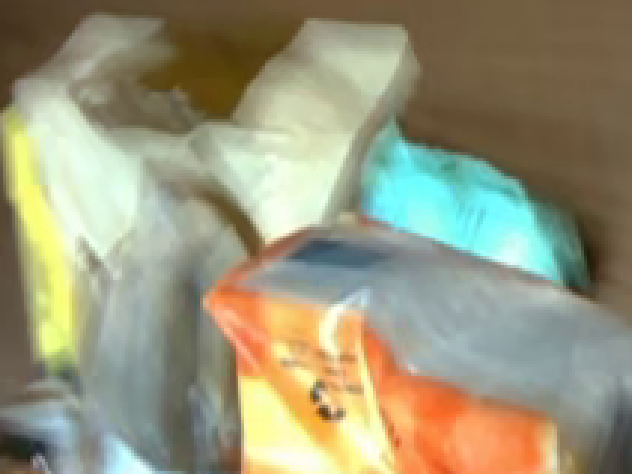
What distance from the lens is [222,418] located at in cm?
32.0

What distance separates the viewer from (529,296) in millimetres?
105

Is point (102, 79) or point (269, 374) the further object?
point (102, 79)

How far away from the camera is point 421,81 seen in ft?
1.00

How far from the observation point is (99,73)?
36.5 centimetres

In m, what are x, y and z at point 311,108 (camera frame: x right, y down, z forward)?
(0.000, -0.040, 0.309)

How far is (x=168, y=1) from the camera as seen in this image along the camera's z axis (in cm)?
39.8

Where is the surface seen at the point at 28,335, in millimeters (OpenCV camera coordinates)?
(-114, 41, 435)

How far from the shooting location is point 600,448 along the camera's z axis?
0.290ft

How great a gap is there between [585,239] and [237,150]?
4.46 inches

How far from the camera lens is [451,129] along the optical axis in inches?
11.58

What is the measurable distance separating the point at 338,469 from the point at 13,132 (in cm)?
34.8

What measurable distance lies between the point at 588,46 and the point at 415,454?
0.19 metres

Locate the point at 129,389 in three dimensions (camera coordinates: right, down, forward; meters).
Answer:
(-0.056, 0.048, 0.326)

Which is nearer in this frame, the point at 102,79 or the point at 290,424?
the point at 290,424

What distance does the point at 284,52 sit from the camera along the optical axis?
0.34 meters

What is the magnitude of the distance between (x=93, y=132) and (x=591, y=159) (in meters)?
0.17

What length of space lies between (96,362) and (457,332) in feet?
0.84

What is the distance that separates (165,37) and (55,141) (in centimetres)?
5.4

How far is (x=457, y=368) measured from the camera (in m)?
0.10
